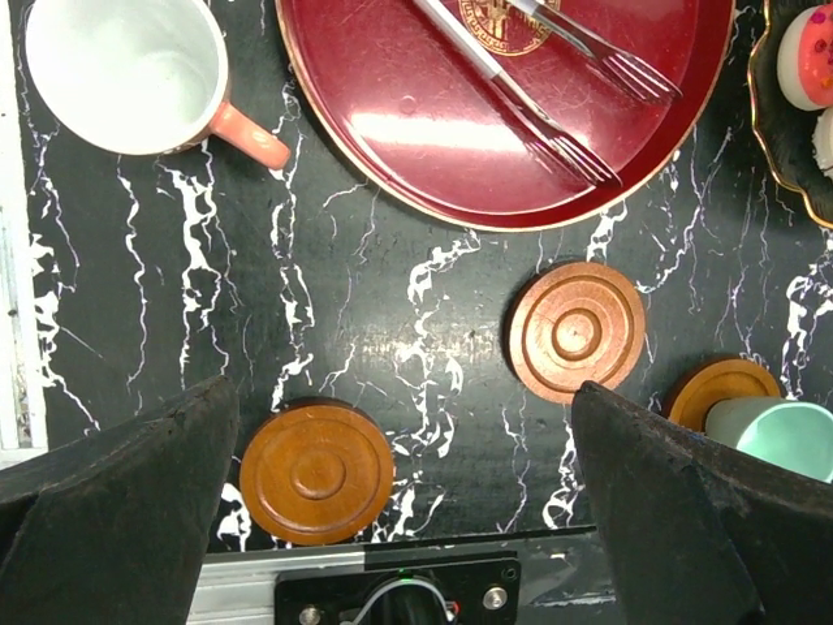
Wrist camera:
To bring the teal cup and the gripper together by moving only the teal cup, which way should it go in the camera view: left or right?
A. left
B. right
A
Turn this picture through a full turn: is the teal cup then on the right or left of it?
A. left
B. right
B
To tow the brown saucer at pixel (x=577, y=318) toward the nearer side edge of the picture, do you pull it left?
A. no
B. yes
A
